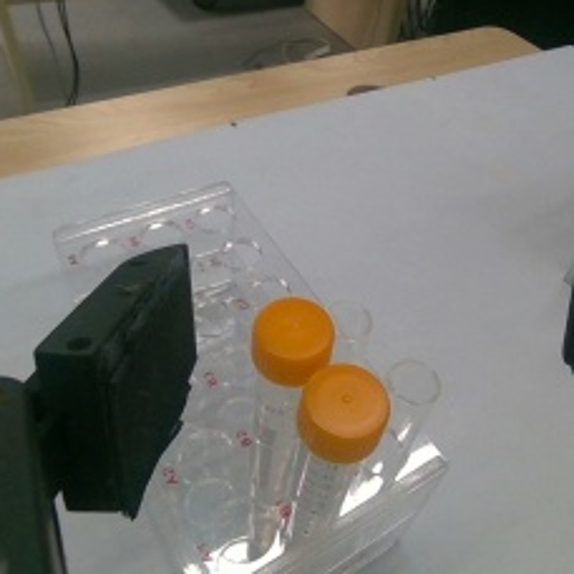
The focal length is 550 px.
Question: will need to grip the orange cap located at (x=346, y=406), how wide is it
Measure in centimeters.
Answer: 2.0 cm

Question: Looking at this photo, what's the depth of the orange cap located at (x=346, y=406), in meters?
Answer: 0.123 m

